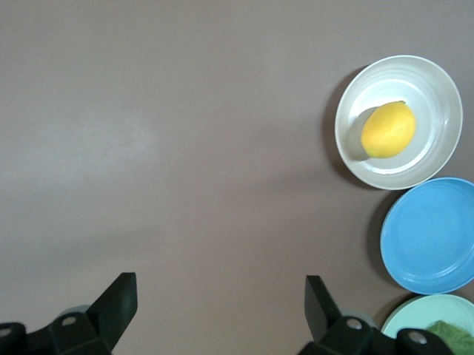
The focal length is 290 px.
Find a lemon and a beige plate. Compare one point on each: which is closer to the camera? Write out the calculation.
Lemon: pixel (387, 130), depth ~ 38.8 cm
Beige plate: pixel (437, 158), depth ~ 44.1 cm
Depths: 38.8 < 44.1
Answer: lemon
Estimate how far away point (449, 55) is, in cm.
44.1
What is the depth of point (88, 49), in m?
0.405
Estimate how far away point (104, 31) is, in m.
0.403
